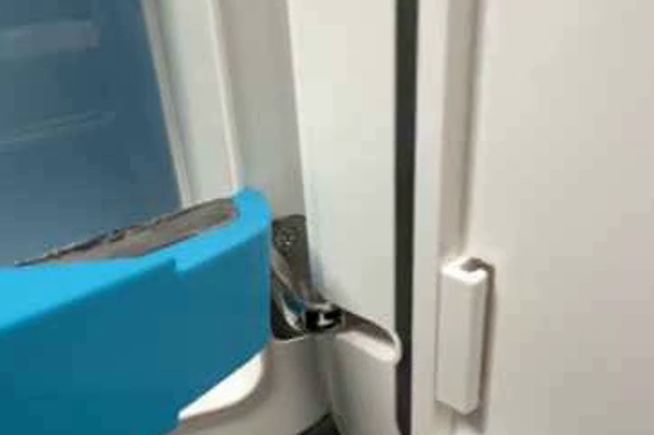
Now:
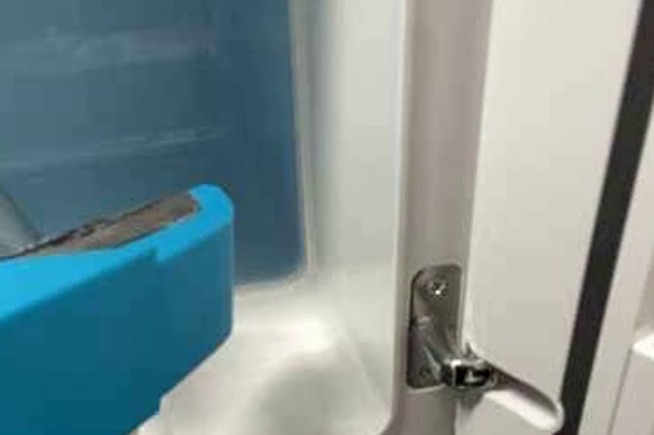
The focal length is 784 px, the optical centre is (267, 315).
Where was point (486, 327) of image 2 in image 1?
[329, 271]
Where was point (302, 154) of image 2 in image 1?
[168, 126]
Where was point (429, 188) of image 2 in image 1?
[262, 143]
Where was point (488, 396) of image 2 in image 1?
[340, 337]
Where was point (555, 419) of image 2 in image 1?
[395, 351]
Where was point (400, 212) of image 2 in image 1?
[239, 168]
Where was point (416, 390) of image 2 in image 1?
[283, 342]
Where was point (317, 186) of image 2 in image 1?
[184, 156]
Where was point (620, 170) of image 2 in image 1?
[406, 105]
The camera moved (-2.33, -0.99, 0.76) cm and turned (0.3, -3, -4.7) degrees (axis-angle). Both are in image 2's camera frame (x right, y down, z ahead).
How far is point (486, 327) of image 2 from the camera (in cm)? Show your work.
In image 1: (329, 271)
Lens distortion: small
With the camera's turn undone = (329, 271) rotated by (-0.3, 3, 4.7) degrees = (374, 282)
Parallax in x = 374 − 486 = -112 px
Pixels from centre = 374 − 267 = 107 px
Depth = (focal length × move right − pixels from centre × move ahead) ÷ parallax = (784 × (-2.33) − 107 × 0.76) ÷ (-112) = (-1826.72 − 81.32) ÷ (-112) = -1908.04 ÷ (-112) = 17.0 cm
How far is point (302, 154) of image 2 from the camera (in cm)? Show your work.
In image 1: (168, 126)
Lens distortion: small
With the camera's turn undone = (168, 126) rotated by (-0.3, 3, 4.7) degrees = (225, 125)
Parallax in x = 225 − 302 = -77 px
Pixels from centre = 225 − 267 = -42 px
Depth = (focal length × move right − pixels from centre × move ahead) ÷ parallax = (784 × (-2.33) − (-42) × 0.76) ÷ (-77) = (-1826.72 − (-31.92)) ÷ (-77) = -1794.8 ÷ (-77) = 23.3 cm
